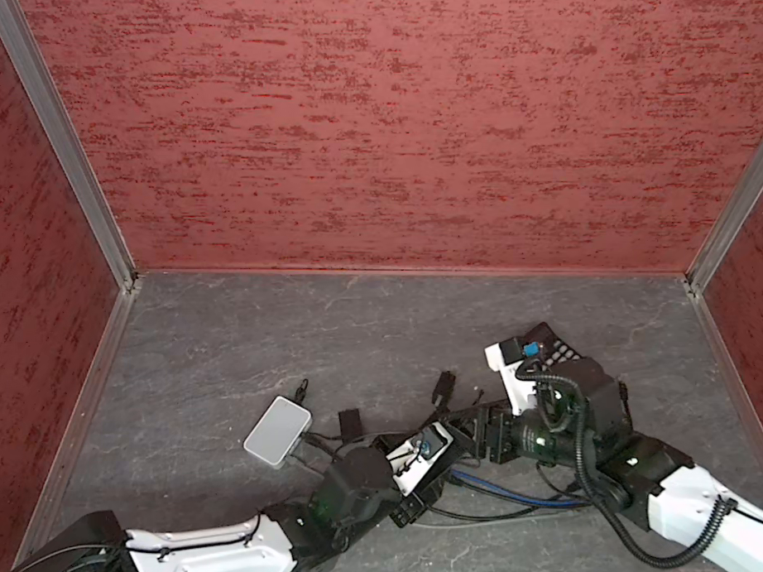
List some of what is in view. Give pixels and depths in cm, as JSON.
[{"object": "blue ethernet cable", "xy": [476, 481], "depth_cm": 94.7}, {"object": "black ethernet cable", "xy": [312, 436], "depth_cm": 98.0}, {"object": "black power adapter with cord", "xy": [349, 420], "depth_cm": 100.7}]
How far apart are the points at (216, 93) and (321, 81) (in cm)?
17.2
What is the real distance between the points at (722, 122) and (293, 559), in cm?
97.7
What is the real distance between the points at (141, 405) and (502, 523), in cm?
63.7
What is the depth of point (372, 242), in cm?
121.7
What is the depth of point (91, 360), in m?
1.15
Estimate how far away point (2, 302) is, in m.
0.88
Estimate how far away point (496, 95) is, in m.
0.96
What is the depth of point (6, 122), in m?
0.89
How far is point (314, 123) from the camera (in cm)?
100.2
